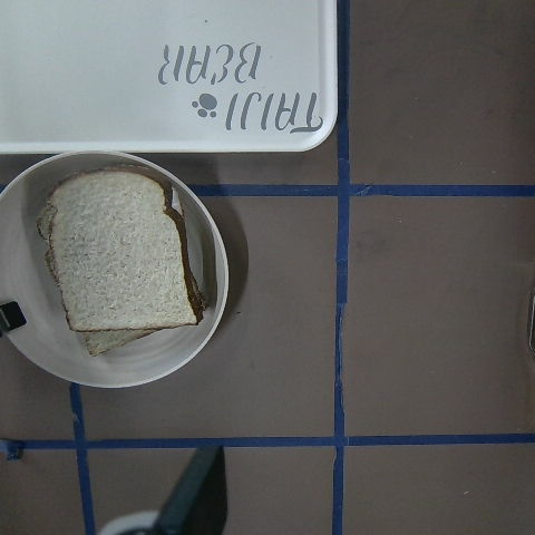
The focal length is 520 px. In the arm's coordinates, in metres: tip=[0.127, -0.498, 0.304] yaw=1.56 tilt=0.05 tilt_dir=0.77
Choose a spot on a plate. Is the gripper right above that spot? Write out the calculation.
Plate: pixel (16, 275)
Where the gripper would land: (342, 280)
Gap right in the picture ≈ -0.282 m
Gap up in the picture ≈ 0.015 m
Picture right, in the arm's axes = (cos(yaw), sin(yaw)) = (cos(1.56), sin(1.56)) = (0.011, 1.000)
Picture up, in the arm's axes = (-sin(yaw), cos(yaw)) = (-1.000, 0.011)
Move = gap right * picture right + gap up * picture up = -0.282 * (0.011, 1.000) + 0.015 * (-1.000, 0.011) = (-0.018, -0.282) m
New position = tip + move = (0.127, -0.498) + (-0.018, -0.282) = (0.109, -0.780) m
Length of the move = sqrt((-0.018)^2 + (-0.282)^2) = 0.283 m
Lined up (within 0.02 m)? 0.283 >= 0.02, so no
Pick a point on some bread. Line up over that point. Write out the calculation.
Bread: pixel (112, 229)
Where the gripper would land: (342, 280)
Gap right in the picture ≈ -0.186 m
Gap up in the picture ≈ 0.055 m
Picture right, in the arm's axes = (cos(yaw), sin(yaw)) = (cos(1.56), sin(1.56)) = (0.011, 1.000)
Picture up, in the arm's axes = (-sin(yaw), cos(yaw)) = (-1.000, 0.011)
Move = gap right * picture right + gap up * picture up = -0.186 * (0.011, 1.000) + 0.055 * (-1.000, 0.011) = (-0.057, -0.185) m
New position = tip + move = (0.127, -0.498) + (-0.057, -0.185) = (0.070, -0.683) m
Length of the move = sqrt((-0.057)^2 + (-0.185)^2) = 0.194 m
Lined up before the move (within 0.02 m)? 0.194 >= 0.02, so no
